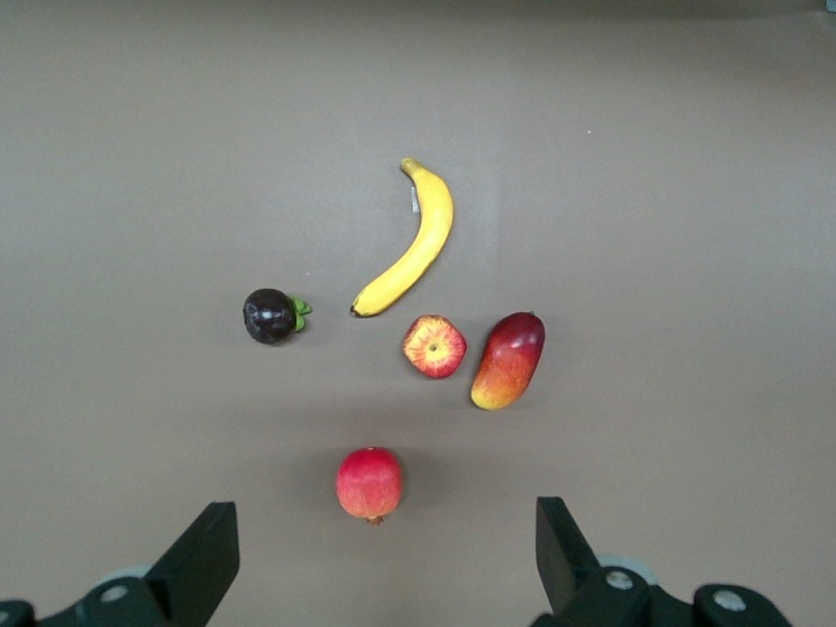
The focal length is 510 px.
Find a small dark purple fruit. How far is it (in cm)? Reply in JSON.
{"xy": [271, 315], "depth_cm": 55.6}
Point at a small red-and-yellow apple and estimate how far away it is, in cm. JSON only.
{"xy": [434, 345], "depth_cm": 55.3}
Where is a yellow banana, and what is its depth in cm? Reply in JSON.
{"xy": [429, 244], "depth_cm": 57.0}
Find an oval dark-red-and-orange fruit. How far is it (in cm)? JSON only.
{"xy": [508, 359], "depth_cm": 56.5}
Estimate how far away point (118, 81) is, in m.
0.579
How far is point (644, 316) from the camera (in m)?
0.620
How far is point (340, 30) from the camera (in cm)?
58.4
